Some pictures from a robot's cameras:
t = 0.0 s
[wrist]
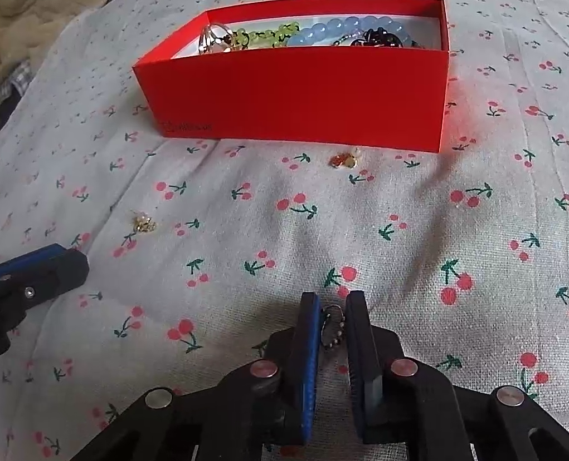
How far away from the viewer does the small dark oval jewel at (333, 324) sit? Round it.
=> 12 cm
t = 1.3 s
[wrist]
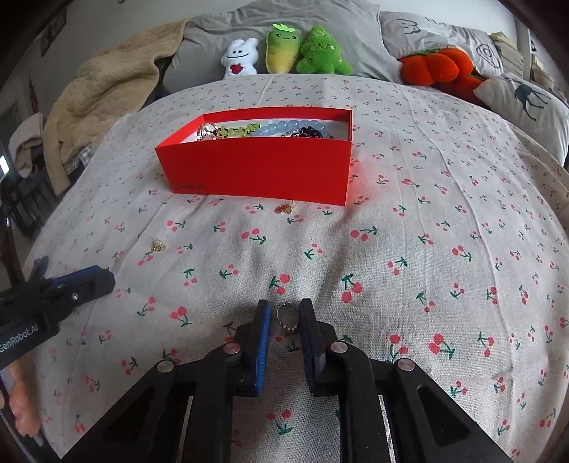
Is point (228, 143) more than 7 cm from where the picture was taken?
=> yes
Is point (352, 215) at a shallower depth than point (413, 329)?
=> no
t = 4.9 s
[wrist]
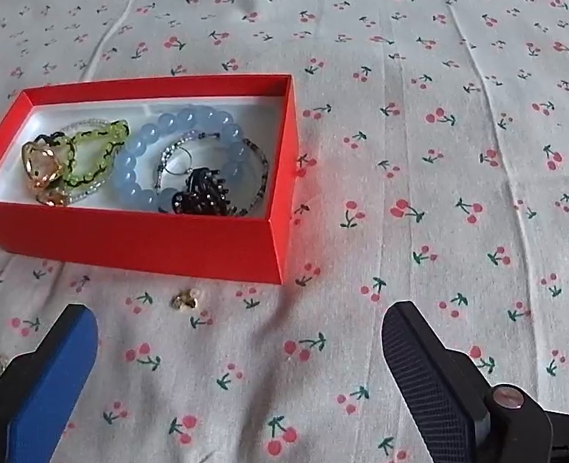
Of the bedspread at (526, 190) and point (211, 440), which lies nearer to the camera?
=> point (211, 440)
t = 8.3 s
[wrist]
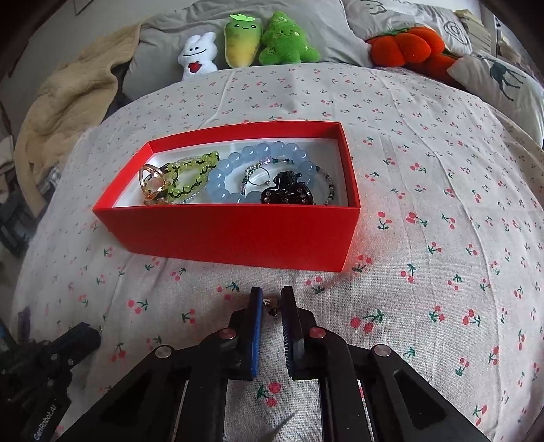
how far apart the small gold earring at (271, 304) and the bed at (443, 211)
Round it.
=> 16 cm
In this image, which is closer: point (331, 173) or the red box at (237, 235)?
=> the red box at (237, 235)
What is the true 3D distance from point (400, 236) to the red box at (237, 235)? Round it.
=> 11 cm
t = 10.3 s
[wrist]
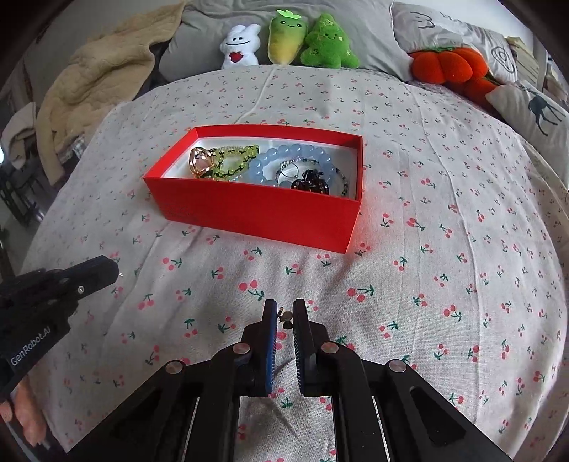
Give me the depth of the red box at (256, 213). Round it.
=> 15 cm
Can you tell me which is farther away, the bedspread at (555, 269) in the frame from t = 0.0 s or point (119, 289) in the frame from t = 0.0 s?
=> point (119, 289) in the frame from t = 0.0 s
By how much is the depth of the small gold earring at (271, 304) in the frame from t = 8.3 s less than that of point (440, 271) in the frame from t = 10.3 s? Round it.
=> 3 cm
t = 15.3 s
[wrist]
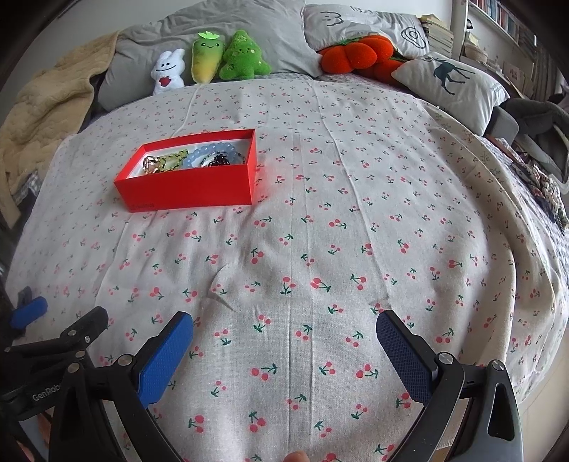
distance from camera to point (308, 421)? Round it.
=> 12 cm
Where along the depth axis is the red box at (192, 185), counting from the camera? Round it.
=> 22 cm
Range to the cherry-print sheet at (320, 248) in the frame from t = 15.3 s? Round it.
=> 21 cm
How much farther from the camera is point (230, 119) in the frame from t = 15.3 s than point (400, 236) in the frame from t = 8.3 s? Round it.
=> 24 cm
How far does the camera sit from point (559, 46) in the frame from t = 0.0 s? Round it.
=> 18 cm
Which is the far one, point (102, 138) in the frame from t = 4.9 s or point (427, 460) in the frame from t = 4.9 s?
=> point (102, 138) in the frame from t = 4.9 s
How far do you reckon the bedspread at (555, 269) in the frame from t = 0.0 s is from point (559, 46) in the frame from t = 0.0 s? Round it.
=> 22 cm
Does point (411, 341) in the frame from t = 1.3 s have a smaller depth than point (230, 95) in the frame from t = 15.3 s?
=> yes
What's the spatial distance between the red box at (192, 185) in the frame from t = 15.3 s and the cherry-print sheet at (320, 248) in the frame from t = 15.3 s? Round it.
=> 16 cm
